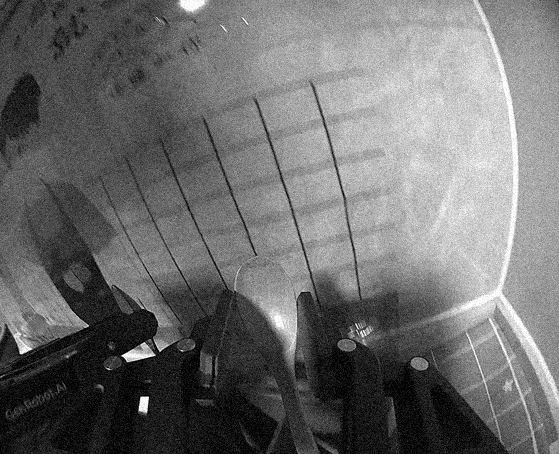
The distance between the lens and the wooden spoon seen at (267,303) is 4.4 in.
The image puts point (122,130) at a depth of 6.7 in.
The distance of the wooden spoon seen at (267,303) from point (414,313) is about 7.8 in.
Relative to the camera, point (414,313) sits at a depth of 8.9 in.
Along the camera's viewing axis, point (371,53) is 5.3 in out.
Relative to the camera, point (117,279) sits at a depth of 9.5 in.
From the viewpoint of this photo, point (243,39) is 5.4 in away.
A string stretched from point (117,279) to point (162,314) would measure 2.7 in.
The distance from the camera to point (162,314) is 10.2 in.
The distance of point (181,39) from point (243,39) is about 1.9 in.
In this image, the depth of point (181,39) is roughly 5.4 in.
